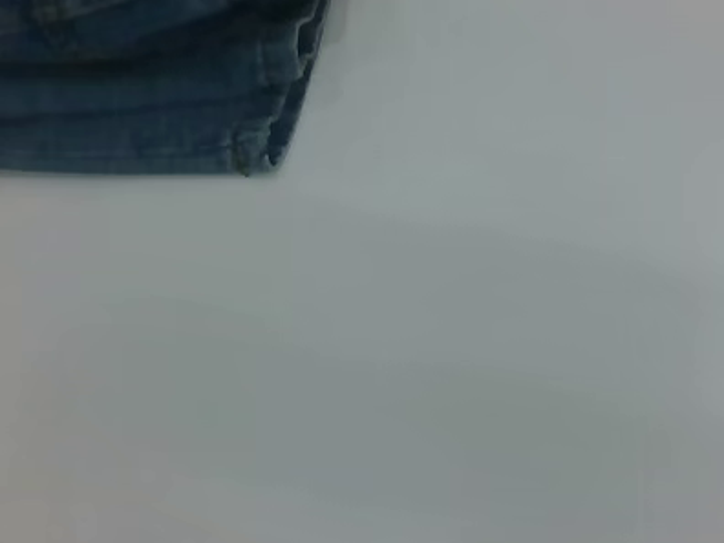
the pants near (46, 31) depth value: 19.6in
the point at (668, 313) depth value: 18.0in
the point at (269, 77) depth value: 19.8in
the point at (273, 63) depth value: 19.8in
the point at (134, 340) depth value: 17.7in
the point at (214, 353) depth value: 17.6in
